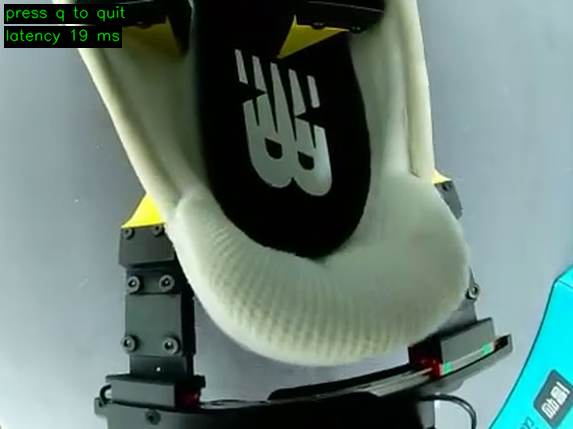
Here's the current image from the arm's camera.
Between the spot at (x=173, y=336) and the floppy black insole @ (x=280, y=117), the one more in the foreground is the spot at (x=173, y=336).
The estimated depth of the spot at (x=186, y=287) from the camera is 87 millimeters.
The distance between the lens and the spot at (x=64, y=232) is 143 millimeters.
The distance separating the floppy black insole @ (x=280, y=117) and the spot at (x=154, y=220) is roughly 58 millimeters.
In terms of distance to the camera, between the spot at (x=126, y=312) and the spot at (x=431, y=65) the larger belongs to the spot at (x=431, y=65).
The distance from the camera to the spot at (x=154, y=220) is 89 millimeters.
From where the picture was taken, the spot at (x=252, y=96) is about 103 millimeters away.
